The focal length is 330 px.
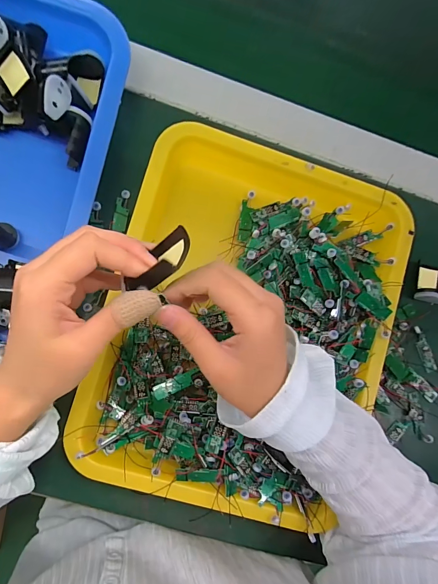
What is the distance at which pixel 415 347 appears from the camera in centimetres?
37.0

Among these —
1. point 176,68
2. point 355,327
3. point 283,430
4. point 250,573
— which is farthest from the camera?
point 176,68

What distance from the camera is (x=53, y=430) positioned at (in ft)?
0.78

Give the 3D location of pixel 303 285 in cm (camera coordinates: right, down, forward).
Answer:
(7.8, -0.3, 32.8)

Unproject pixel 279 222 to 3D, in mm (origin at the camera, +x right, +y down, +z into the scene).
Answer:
(58, -65, 353)

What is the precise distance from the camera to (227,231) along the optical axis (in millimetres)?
346

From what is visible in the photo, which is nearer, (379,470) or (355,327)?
(379,470)

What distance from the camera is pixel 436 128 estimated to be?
1668mm

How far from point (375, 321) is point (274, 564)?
235 millimetres

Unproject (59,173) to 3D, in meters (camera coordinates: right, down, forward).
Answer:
(-0.160, -0.114, 0.339)

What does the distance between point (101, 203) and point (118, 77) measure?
10.4cm

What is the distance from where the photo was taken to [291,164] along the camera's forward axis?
34.6cm

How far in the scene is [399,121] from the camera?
180.4 cm

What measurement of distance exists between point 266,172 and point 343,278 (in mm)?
127

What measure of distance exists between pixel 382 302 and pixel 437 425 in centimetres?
15.0

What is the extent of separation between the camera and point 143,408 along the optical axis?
10.56 inches

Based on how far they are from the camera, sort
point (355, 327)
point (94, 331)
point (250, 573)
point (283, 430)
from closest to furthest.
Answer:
point (94, 331)
point (283, 430)
point (250, 573)
point (355, 327)

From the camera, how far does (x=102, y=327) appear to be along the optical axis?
0.18 metres

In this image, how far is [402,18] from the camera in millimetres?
1546

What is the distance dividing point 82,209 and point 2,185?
0.11m

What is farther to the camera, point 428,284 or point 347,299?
point 428,284

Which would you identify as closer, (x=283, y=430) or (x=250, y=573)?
(x=283, y=430)

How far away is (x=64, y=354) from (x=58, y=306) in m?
0.03
